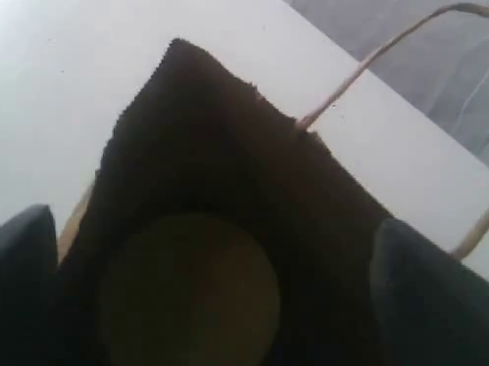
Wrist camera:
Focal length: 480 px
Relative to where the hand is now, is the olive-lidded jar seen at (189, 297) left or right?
Left
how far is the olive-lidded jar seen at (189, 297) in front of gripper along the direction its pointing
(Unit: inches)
~3.6 inches
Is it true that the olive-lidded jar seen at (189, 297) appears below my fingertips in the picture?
Yes
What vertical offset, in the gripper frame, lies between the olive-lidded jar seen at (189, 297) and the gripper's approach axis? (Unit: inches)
Down by 3.7 inches
